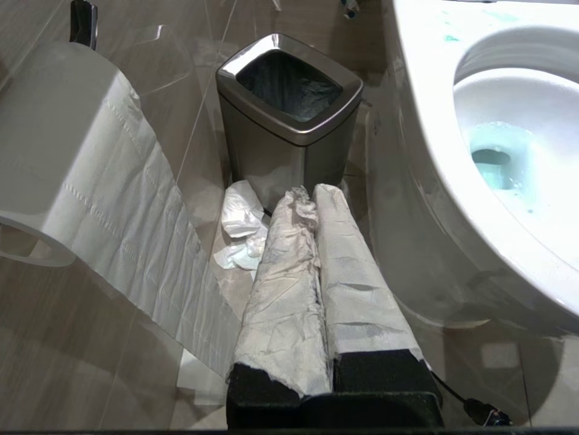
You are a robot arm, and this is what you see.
If I'm looking through this camera, how far away is pixel x=60, y=218? Answer in a sentence. From the viewpoint of this photo, pixel x=60, y=218 is 17.1 cm away.
Estimate the distance from the camera to pixel x=339, y=171. Answer in a sentence. Seen from the camera, pixel x=339, y=171 lies at a depth of 78.6 cm.
Calculate the distance from pixel x=543, y=289 to pixel x=111, y=141. Answer in a sentence. Taking depth into account, pixel x=543, y=289 and pixel x=111, y=141 are 37.1 cm apart.
When you look at this picture and think about how far things are from the camera, which would you say is nearer, pixel x=111, y=141 or pixel x=223, y=28? Answer in a sentence. Of pixel x=223, y=28 and pixel x=111, y=141, the one nearer the lens is pixel x=111, y=141.
In terms of distance from the camera, does pixel x=6, y=261 exceed pixel x=20, y=107? Reply YES or NO. YES
Estimate the camera's range to pixel x=543, y=289. Answer in a sentence. Seen from the camera, pixel x=543, y=289 lies at a depth of 35.7 cm.
Please determine how far apart pixel x=20, y=107 and pixel x=6, y=261 are. Answer in a sentence. The straight-line distance between pixel x=20, y=107 and pixel x=6, y=261 is 13.8 cm.
Distance from pixel x=60, y=218 to pixel x=339, y=171? Answer in a sentence. As the crow flies, pixel x=339, y=171 to pixel x=60, y=218 is 65.4 cm.
